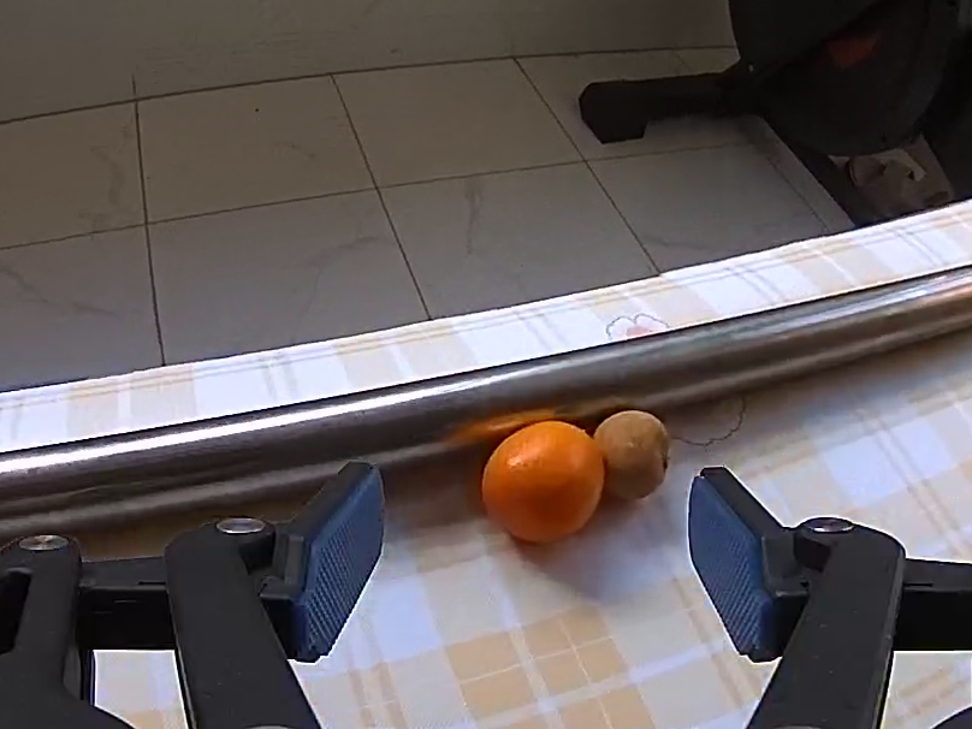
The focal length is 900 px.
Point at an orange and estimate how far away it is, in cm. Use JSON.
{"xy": [546, 470], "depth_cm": 26.6}
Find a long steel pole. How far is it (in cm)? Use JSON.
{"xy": [265, 455], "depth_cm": 26.4}
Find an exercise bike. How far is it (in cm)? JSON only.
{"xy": [894, 21], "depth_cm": 102.7}
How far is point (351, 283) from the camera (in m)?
1.03
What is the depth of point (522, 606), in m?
0.26
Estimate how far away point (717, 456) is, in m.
0.31
